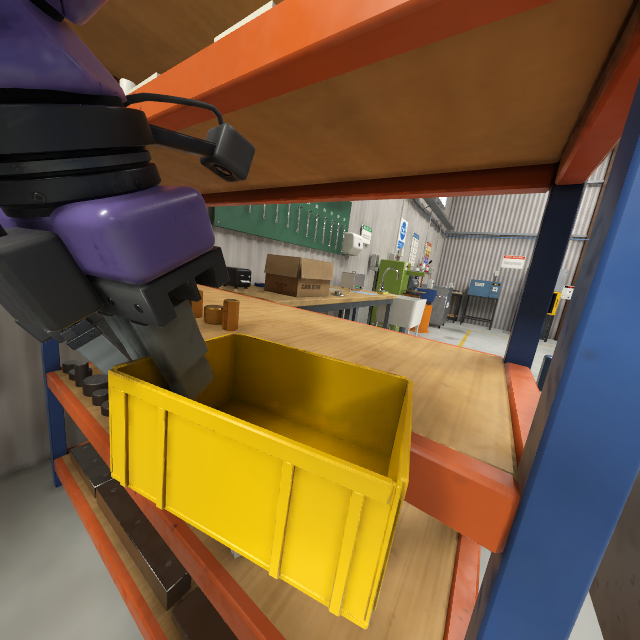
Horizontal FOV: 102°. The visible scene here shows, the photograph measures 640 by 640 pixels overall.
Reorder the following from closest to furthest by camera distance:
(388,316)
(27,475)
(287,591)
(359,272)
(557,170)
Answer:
(287,591), (557,170), (27,475), (388,316), (359,272)

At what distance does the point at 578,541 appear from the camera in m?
0.17

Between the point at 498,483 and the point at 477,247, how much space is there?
900.8 cm

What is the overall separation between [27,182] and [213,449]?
4.82 inches

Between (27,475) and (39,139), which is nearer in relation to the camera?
(39,139)

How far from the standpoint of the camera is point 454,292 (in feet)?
24.56

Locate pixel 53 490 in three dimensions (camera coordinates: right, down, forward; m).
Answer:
(-1.169, 0.748, 1.134)

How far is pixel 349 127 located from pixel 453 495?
0.53 metres

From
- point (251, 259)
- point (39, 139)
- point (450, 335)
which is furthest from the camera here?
point (450, 335)

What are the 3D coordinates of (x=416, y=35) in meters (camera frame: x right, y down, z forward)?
(0.081, -0.238, 0.216)

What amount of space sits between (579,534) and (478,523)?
60mm

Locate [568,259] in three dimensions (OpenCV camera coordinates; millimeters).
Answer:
(6336, -1543, 6590)

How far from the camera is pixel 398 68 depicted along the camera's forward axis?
0.995ft

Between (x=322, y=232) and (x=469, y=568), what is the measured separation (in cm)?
261.8

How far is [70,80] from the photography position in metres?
0.08

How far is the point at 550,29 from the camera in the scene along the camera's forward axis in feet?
0.78

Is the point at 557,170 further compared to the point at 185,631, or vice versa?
the point at 185,631

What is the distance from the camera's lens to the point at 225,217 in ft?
5.77

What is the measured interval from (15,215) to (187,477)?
5.19 inches

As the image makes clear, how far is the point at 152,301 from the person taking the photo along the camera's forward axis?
0.351 ft

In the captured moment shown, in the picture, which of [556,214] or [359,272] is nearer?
[556,214]

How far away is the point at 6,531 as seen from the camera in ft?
3.14

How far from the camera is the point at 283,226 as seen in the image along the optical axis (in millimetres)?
2222
